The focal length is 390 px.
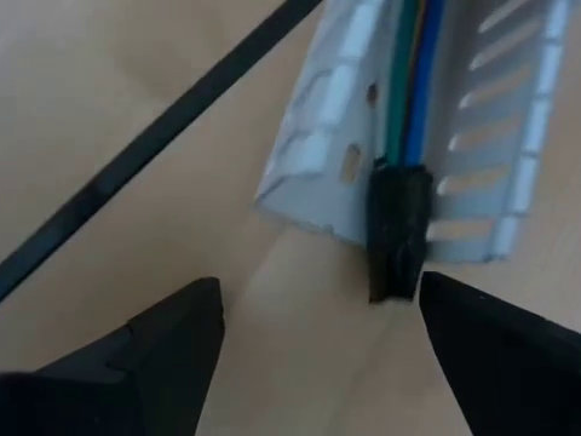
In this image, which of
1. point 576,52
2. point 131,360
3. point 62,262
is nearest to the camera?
point 131,360

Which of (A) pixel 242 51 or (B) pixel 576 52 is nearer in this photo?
(A) pixel 242 51

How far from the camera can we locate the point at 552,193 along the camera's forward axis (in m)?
0.14

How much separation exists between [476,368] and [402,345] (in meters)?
0.04

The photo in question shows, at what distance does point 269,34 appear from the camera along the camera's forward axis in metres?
0.11

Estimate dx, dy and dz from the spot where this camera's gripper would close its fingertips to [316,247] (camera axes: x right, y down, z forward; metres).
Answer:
(-0.003, -0.012, 0.003)

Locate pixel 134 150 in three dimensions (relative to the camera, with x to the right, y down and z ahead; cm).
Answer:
(-4.0, -1.7, 10.0)

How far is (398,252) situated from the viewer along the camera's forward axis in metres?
0.10

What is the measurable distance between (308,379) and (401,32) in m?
0.10

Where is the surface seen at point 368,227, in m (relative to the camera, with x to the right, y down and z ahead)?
(0.022, 0.003, 0.110)

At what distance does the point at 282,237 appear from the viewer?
109 mm

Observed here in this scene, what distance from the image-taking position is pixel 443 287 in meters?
0.10

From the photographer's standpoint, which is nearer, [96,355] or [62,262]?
[96,355]

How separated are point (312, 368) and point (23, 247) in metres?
0.08

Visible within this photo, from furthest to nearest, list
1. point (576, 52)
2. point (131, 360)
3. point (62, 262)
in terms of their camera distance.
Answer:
1. point (576, 52)
2. point (62, 262)
3. point (131, 360)

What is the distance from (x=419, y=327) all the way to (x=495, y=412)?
43 mm

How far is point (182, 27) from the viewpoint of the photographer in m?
0.10

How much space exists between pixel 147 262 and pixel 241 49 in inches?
2.49

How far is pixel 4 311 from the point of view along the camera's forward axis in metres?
0.09

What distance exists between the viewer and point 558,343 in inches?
2.58

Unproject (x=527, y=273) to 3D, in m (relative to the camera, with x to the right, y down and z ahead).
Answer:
(0.080, 0.019, 0.131)

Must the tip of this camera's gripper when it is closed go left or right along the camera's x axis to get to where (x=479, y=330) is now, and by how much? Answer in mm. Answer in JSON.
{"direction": "right", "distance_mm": 29}

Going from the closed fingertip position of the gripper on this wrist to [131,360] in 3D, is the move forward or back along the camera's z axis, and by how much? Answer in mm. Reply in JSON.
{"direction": "back", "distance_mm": 49}

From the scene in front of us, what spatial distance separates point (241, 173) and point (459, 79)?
69 mm

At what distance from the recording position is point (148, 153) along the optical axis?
3.95 inches

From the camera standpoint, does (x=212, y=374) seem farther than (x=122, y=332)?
Yes

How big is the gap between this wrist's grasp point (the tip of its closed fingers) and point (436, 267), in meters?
0.04
